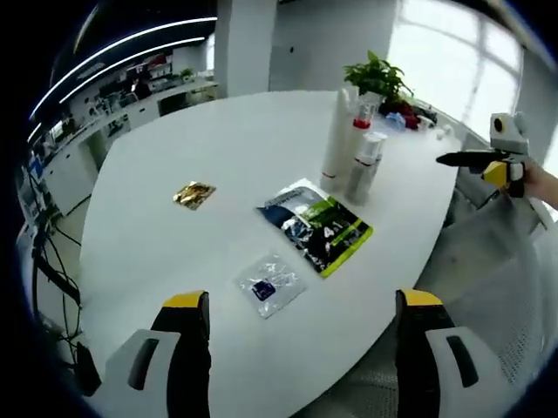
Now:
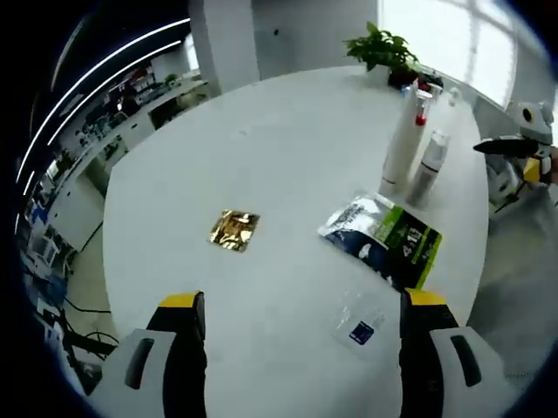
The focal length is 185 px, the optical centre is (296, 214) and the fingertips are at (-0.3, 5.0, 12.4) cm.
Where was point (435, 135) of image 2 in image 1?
[371, 135]
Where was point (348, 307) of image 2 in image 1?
[258, 267]
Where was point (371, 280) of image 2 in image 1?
[287, 249]
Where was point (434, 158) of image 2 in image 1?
[365, 153]
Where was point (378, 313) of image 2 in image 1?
[284, 275]
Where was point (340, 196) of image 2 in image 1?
[283, 184]
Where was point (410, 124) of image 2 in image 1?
[341, 123]
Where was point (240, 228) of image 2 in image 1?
[198, 194]
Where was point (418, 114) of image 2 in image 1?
[360, 118]
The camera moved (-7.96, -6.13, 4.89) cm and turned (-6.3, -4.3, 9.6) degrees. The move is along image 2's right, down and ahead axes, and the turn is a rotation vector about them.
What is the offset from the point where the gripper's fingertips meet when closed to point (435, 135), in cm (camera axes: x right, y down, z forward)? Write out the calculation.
Same point in image 1: (371, 135)
Lens distortion: too large to triangulate
Depth by eye ~ 17.7 cm
Right of the camera ~ 18.4 cm
Down from the camera ~ -10.5 cm
From the fingertips = (right, down, depth) - fingertips = (18.4, -10.5, 17.7) - (-0.3, 5.0, 12.4) = (18.7, -15.5, 5.3) cm
Would closing now pinch that exact spot? no
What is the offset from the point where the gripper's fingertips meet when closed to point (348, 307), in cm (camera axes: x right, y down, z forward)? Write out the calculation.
Same point in image 1: (258, 267)
Lens distortion: too large to triangulate
Depth by eye ~ 18.4 cm
Right of the camera ~ 5.8 cm
Down from the camera ~ 10.6 cm
From the fingertips = (right, down, depth) - fingertips = (5.8, 10.6, 18.4) - (-0.3, 5.0, 12.4) = (6.1, 5.6, 6.0) cm
Would closing now pinch that exact spot? no
